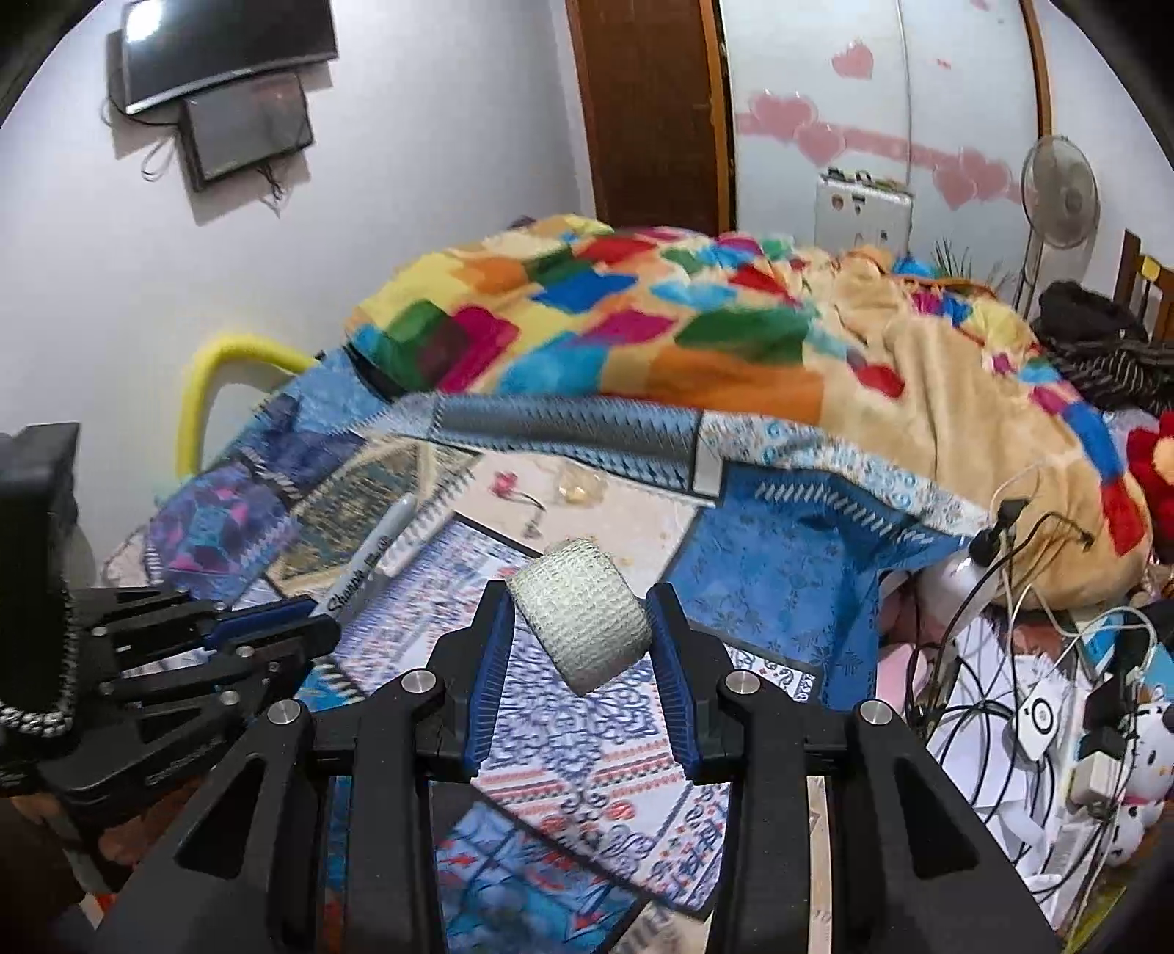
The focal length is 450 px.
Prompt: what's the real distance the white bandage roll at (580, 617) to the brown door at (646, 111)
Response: 277 cm.

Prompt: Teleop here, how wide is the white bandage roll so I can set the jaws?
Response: 3 cm.

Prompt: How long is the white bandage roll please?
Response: 4 cm.

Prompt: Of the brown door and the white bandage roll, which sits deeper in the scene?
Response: The brown door.

